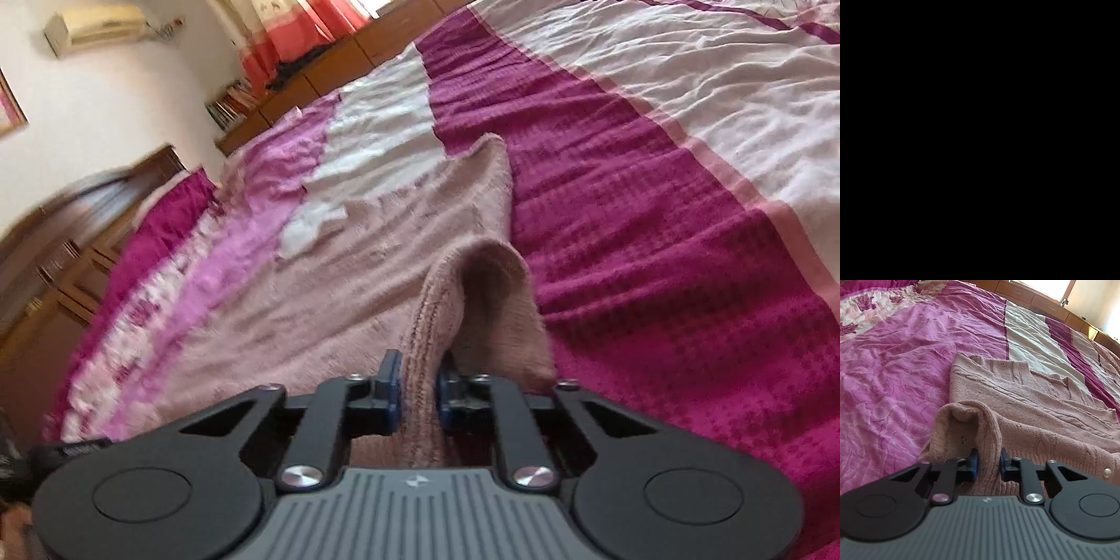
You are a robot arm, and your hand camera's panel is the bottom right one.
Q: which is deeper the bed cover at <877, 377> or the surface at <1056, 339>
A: the surface at <1056, 339>
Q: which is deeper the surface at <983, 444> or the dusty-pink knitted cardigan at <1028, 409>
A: the dusty-pink knitted cardigan at <1028, 409>
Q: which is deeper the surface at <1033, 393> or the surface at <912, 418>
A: the surface at <1033, 393>
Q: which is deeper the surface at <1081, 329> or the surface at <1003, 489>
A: the surface at <1081, 329>
